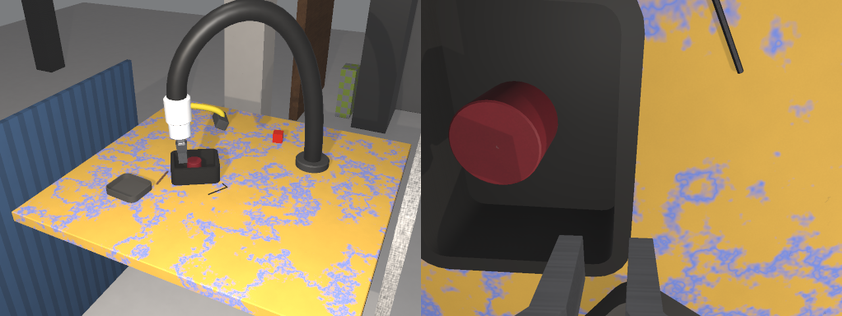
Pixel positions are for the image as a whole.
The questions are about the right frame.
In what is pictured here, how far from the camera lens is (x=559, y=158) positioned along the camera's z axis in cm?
18.1

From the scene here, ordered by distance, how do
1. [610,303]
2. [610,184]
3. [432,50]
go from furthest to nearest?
[610,303] → [610,184] → [432,50]

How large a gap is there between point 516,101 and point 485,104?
12 millimetres

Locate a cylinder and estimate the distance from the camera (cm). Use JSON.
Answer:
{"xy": [504, 132], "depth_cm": 13.8}

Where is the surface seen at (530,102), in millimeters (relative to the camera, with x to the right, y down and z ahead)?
(-44, -24, 147)

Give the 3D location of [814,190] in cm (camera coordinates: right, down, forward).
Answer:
(10.4, 1.9, 19.1)

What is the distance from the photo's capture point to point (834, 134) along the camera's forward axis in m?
0.176

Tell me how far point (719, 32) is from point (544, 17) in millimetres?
81

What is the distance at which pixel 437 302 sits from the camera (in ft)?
0.771

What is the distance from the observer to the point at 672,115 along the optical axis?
0.568ft

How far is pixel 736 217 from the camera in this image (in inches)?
7.89

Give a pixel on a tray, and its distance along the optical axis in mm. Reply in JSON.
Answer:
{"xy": [579, 149], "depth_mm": 179}

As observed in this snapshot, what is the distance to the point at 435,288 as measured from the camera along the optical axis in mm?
229

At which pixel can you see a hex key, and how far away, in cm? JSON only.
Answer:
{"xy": [727, 35], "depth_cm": 15.3}

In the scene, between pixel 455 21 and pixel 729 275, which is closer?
pixel 455 21

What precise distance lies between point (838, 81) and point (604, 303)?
191 millimetres

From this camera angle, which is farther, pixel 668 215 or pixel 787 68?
pixel 668 215

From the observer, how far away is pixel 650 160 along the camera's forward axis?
0.184 meters

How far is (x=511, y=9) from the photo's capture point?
5.89 inches

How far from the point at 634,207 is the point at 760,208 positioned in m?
0.074
